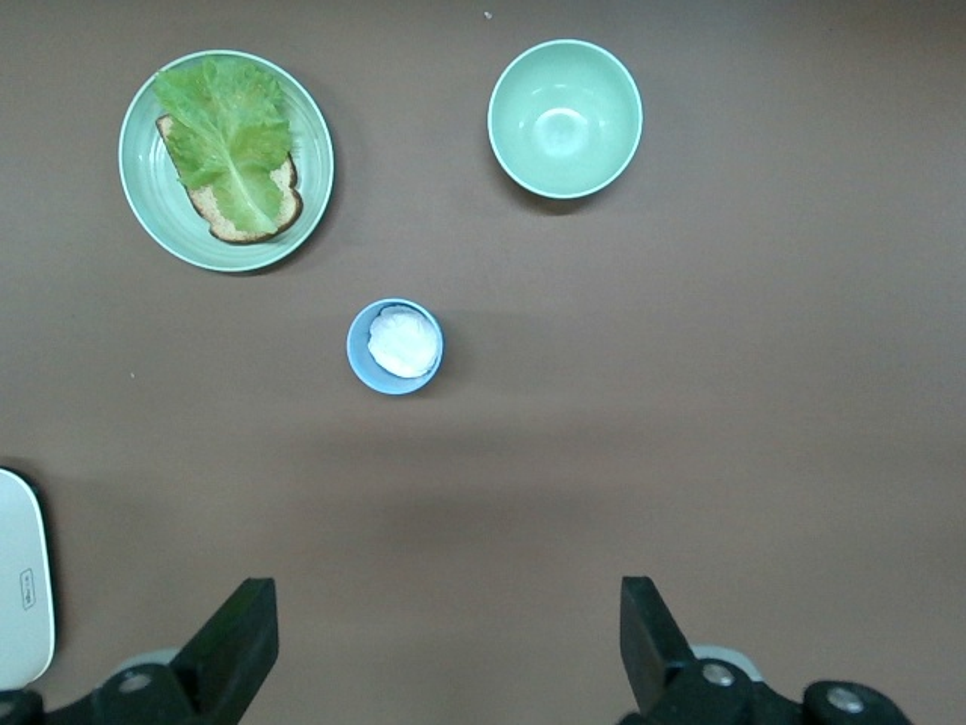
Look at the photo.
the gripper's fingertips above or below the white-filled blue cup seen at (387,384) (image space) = below
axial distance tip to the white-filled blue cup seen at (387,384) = 14.1 in
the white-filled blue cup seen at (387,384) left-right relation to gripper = left
